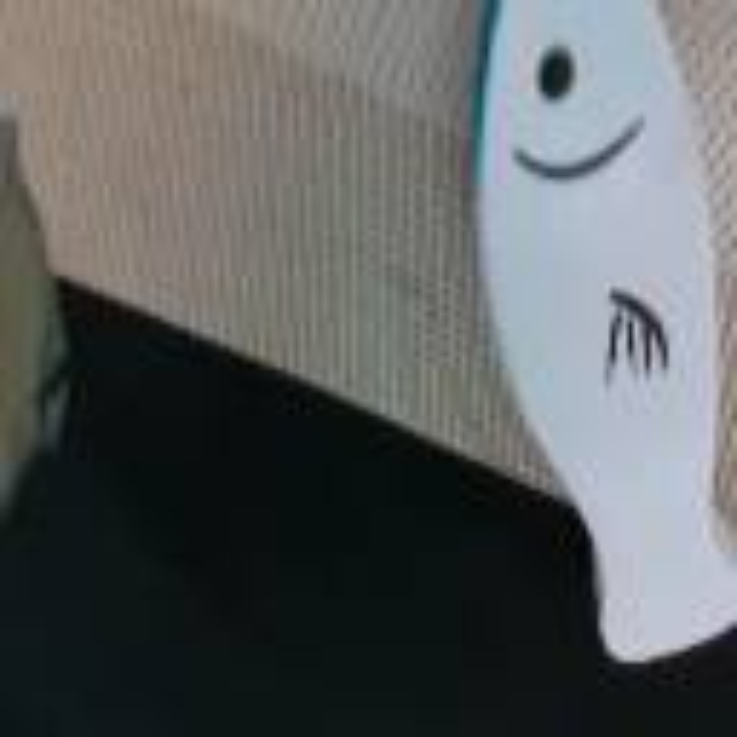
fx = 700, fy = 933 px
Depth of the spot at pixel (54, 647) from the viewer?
From where the picture was taken, the spot at pixel (54, 647) is about 14.7 cm away.
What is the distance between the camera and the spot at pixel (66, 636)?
From the look of it, the spot at pixel (66, 636) is 14.7 cm from the camera.
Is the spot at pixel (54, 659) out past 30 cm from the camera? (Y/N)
N
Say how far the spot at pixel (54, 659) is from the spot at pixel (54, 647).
Going straight from the spot at pixel (54, 659) to the spot at pixel (54, 647) covers 0.2 cm.
